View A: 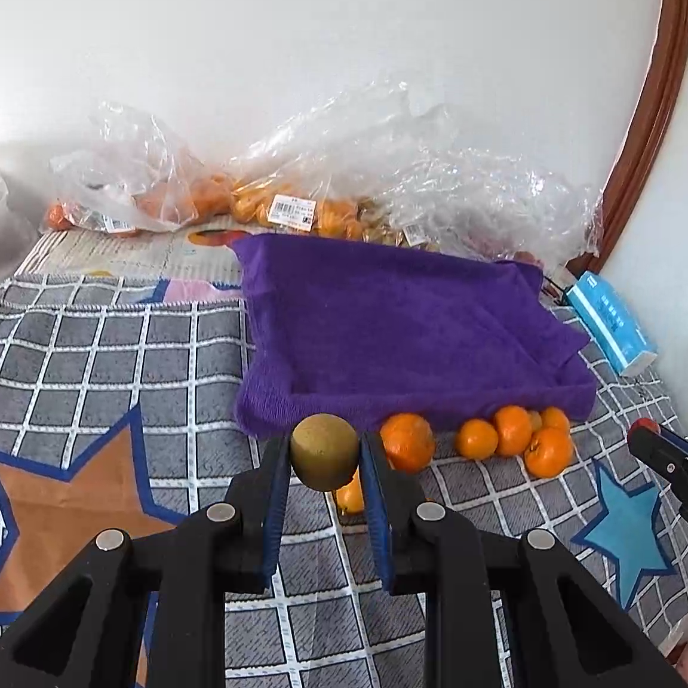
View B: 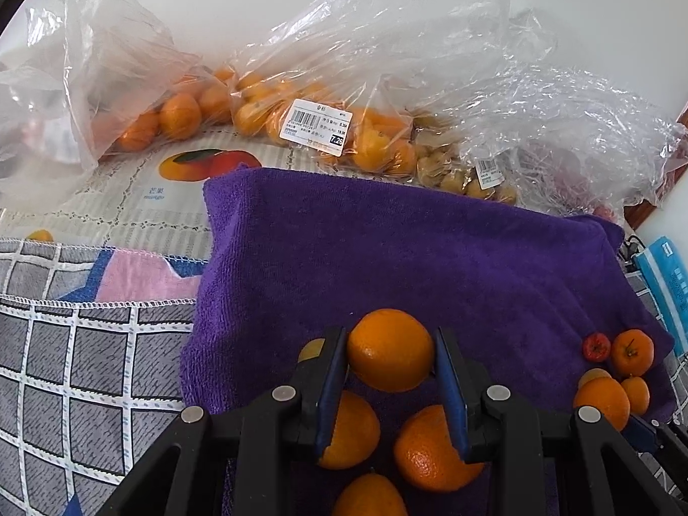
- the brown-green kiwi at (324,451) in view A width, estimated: 2.1 centimeters
